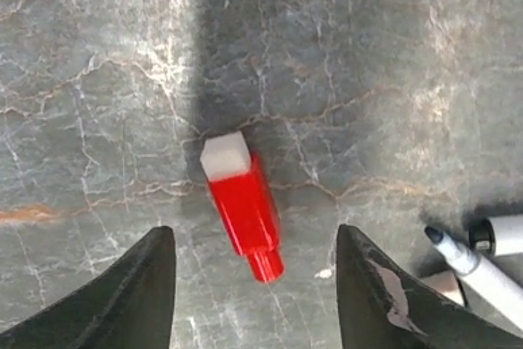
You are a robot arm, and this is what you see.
1. Measured horizontally, which is nearer the right border of the photo: the white pen @ (473,267) or the red pen @ (238,187)?
The white pen.
2. If the image were mirrored left-to-right, which side would the red pen @ (238,187) be on relative to the white pen @ (473,267), left or right?
Right.
3. If paint floods the photo upward from the bottom, does the white pen @ (473,267) stay clear of it longer than the red pen @ (238,187)?
No.
